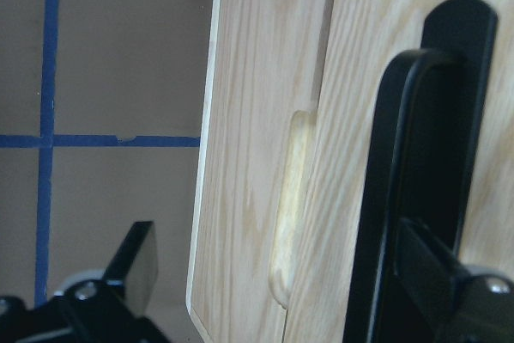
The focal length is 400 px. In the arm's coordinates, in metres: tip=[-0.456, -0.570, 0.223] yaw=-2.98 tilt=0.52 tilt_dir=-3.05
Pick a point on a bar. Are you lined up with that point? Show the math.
Bar: pixel (398, 187)
Where the gripper would land: (135, 126)
Gap right in the image ≈ 0.032 m
Gap up in the image ≈ 0.023 m, ignoring height (the point only appears below the landing spot because of the viewpoint)
Image right, in the arm's axes = (cos(yaw), sin(yaw)) = (cos(-2.98), sin(-2.98)) = (-0.987, -0.161)
Image up, in the arm's axes = (-sin(yaw), cos(yaw)) = (0.161, -0.987)
Move = gap right × image right + gap up × image up = 0.032 × (-0.987, -0.161) + 0.023 × (0.161, -0.987) = (-0.028, -0.028) m
New position = tip + move = (-0.456, -0.570) + (-0.028, -0.028) = (-0.484, -0.598) m
Distance to move = √((-0.028)² + (-0.028)²) = 0.040 m
Lined up (within 0.02 m)? 0.040 ≥ 0.02, so no
